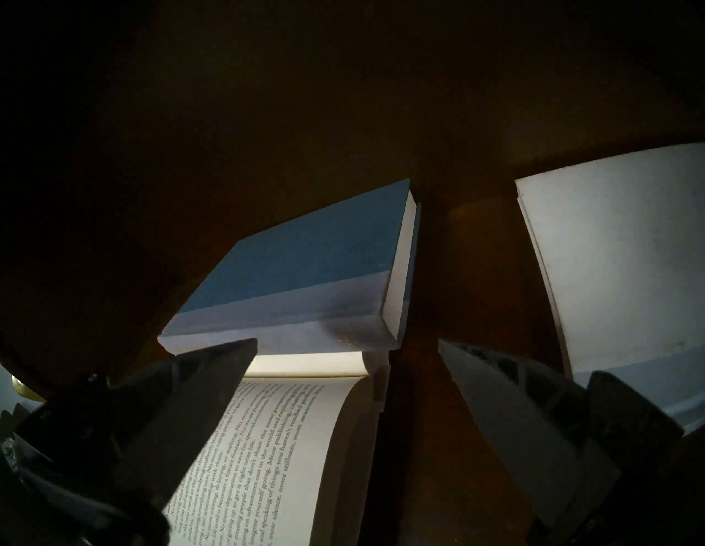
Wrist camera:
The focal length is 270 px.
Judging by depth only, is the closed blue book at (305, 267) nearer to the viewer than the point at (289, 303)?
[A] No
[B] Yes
A
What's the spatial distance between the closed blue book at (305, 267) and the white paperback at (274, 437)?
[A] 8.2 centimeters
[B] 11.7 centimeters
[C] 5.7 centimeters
B
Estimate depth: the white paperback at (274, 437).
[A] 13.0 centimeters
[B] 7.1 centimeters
A
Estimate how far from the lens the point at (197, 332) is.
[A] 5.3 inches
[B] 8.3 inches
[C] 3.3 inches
B
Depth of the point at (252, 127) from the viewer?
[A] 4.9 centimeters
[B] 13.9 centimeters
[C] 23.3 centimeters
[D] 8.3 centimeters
C
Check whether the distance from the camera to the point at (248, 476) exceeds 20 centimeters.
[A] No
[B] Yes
A
